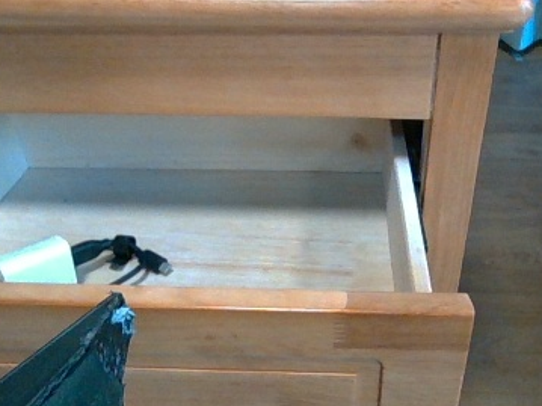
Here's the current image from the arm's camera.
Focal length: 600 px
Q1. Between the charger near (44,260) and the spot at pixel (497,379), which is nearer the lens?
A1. the charger near (44,260)

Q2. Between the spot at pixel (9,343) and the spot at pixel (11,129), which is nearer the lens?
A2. the spot at pixel (9,343)

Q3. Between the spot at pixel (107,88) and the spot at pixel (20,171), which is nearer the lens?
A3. the spot at pixel (107,88)

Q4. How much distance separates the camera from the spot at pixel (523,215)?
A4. about 0.993 metres

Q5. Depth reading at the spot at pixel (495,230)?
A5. about 0.961 metres

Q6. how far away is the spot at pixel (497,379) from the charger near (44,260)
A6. about 0.549 metres

